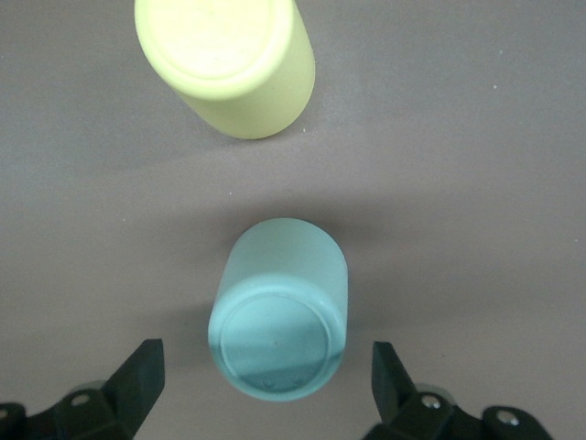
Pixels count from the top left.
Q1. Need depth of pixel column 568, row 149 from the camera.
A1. 205 mm.

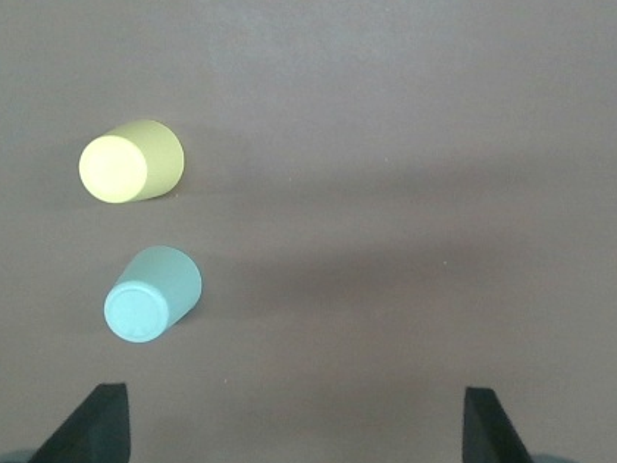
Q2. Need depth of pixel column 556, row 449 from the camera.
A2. 603 mm.

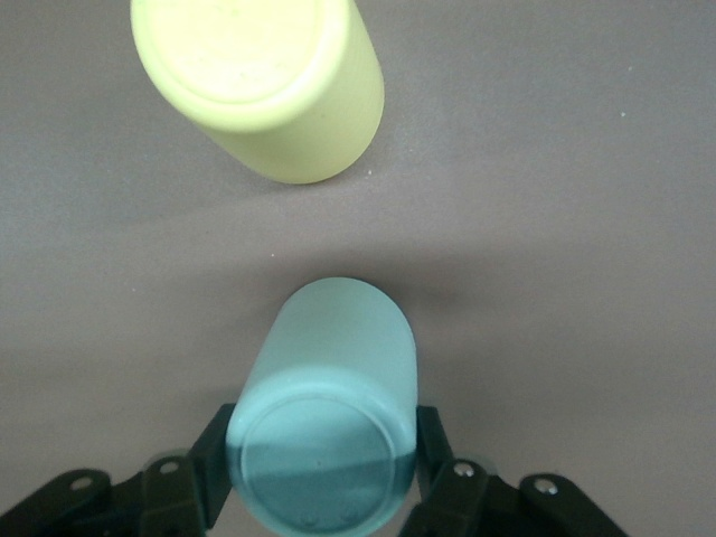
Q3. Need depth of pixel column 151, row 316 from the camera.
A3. 206 mm.

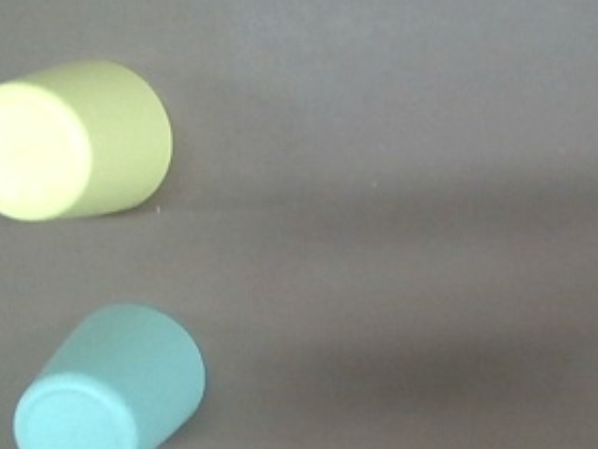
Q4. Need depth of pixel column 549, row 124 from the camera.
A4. 400 mm.

